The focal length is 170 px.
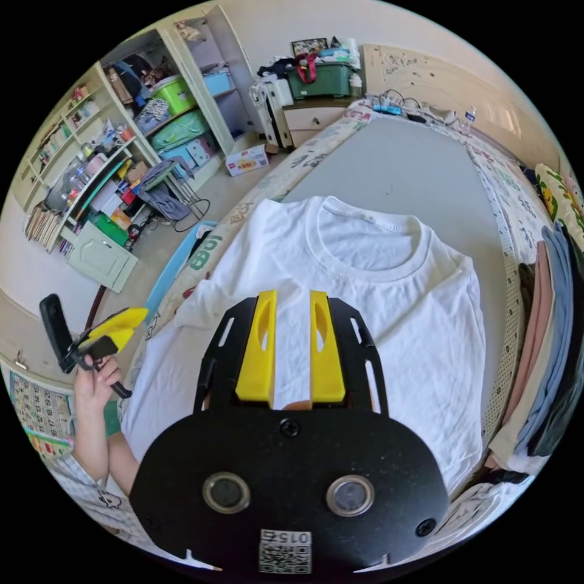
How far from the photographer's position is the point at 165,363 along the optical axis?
0.329 meters

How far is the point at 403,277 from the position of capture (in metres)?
0.282

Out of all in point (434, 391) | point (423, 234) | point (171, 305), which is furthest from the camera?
point (171, 305)

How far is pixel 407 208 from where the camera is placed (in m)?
0.345

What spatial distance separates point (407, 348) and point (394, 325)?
4.4 centimetres

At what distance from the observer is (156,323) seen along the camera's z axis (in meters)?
0.395

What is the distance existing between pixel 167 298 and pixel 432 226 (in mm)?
724

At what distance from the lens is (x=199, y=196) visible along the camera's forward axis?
74.87 inches

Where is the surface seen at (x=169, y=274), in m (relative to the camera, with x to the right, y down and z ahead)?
(-0.803, -0.164, 0.927)

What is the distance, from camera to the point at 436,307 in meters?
0.245

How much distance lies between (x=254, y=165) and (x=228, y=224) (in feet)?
6.477

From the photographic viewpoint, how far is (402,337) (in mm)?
246

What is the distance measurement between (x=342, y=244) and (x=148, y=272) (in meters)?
2.266

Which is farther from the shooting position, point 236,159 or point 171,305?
point 236,159

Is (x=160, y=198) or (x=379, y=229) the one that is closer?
(x=379, y=229)

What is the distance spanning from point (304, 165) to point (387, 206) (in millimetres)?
386

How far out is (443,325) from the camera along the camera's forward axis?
23.2 cm

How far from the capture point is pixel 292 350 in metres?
0.279

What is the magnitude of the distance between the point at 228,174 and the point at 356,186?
2.373m

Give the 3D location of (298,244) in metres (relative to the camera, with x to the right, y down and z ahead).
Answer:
(0.007, -0.117, 0.353)

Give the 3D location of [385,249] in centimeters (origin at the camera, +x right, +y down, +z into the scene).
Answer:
(18.0, -10.2, 31.1)

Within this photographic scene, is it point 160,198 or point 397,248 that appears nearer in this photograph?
point 397,248

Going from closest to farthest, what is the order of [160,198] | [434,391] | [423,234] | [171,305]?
[434,391] → [423,234] → [171,305] → [160,198]
